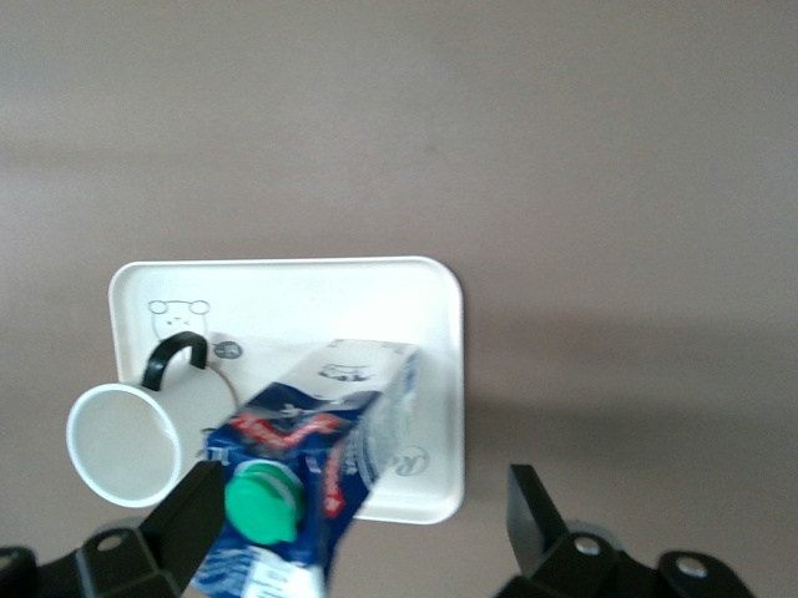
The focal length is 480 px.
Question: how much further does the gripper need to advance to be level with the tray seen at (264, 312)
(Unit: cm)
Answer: 24.6 centimetres.

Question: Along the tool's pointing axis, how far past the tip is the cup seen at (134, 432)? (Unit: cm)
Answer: 23.2 centimetres.

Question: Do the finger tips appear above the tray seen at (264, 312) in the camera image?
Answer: No.

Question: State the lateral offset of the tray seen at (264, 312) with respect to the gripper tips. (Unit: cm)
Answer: Left: 10.2 centimetres.

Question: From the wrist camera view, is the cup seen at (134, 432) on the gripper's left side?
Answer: Yes.

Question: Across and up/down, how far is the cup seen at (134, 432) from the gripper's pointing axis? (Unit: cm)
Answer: Left: 21.2 centimetres, then down: 7.8 centimetres.

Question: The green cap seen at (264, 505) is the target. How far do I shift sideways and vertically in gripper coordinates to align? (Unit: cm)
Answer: Left: 4.5 centimetres, then down: 2.8 centimetres.

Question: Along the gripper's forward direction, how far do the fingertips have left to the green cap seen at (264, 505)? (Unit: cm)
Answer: 3.1 centimetres.

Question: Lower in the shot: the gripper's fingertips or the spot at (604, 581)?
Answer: The spot at (604, 581).

